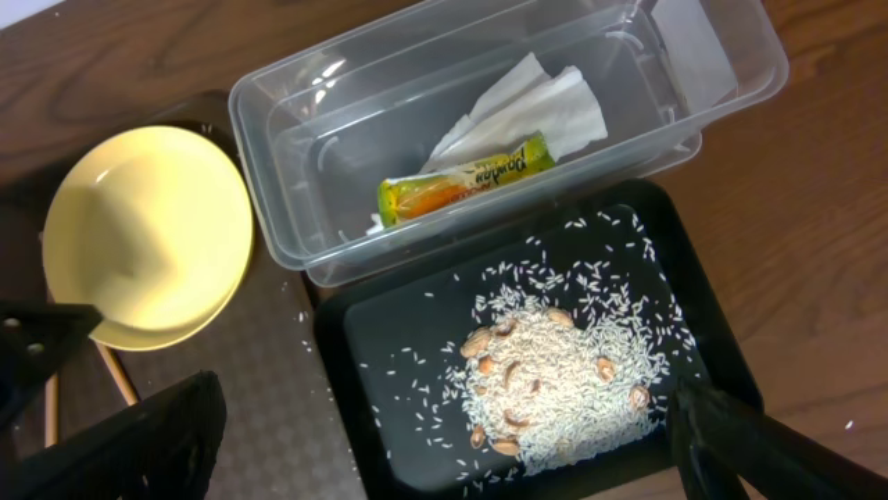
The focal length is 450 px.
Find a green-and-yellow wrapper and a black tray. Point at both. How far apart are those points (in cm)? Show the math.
Green-and-yellow wrapper: pixel (414, 195), depth ≈ 32.9 cm
Black tray: pixel (383, 317), depth ≈ 35.6 cm
Difference in the image plane ≈ 9.7 cm
Depth difference = 35.6 − 32.9 = 2.7 cm
Straight-line distance = √(difference in the image plane² + depth difference²) = √(9.7² + 2.7²) = 10.1 cm
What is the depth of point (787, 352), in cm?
32.6
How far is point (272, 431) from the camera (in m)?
0.357
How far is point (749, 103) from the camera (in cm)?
25.4
